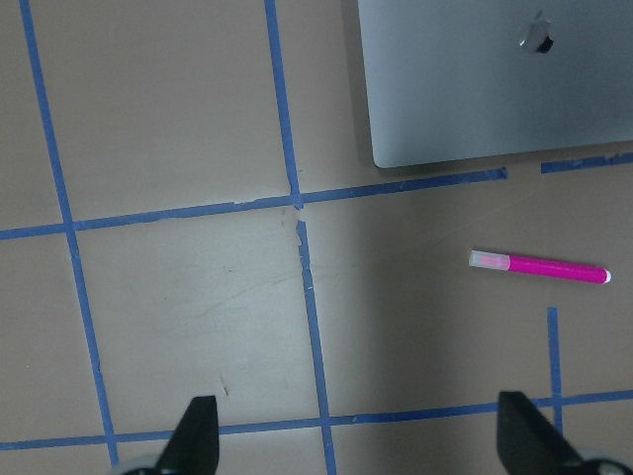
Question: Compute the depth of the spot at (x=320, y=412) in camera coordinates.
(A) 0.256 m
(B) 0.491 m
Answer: B

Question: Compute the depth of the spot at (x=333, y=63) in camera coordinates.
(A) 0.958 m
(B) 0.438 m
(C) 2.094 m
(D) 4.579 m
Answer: B

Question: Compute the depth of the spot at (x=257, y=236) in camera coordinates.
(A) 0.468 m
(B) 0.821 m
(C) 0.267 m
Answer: A

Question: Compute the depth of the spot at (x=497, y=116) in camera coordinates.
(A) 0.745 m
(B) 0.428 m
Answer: B

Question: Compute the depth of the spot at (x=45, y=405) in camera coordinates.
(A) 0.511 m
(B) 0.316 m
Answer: A

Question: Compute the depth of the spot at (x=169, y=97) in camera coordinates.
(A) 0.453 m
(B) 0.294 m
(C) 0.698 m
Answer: A

